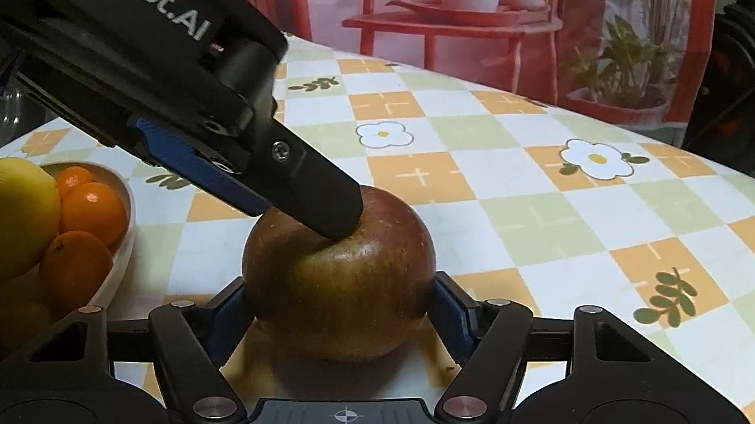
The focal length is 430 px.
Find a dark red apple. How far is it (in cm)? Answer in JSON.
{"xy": [352, 298], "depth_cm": 11.1}
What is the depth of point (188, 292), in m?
0.186
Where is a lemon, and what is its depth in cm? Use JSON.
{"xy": [8, 203], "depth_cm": 14.6}
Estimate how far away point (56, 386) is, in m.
0.053
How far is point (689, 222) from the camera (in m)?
0.195
